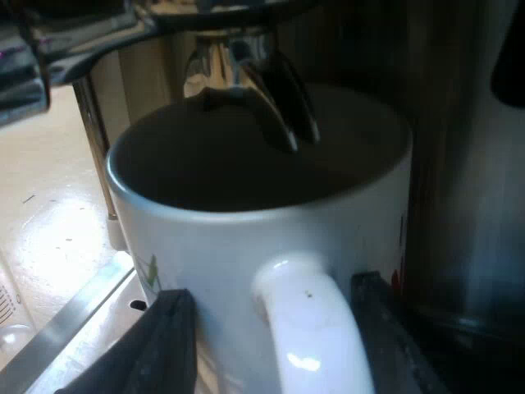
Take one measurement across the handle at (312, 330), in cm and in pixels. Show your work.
True size ≈ 1.6 cm
Edges: (273, 341), (353, 320)
Size in the image = √((353 - 273)² + (341 - 320)²) = 83 px
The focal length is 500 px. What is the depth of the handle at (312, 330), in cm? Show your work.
Distance = focal length · true size / size in the image = 500 · 1.6 / 83 = 9.6 cm
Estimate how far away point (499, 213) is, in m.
0.160
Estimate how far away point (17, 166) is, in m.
0.462
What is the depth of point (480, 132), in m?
0.145
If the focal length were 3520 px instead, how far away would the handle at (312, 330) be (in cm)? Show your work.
Distance = focal length · true size / size in the image = 3520 · 1.6 / 83 = 67.9 cm
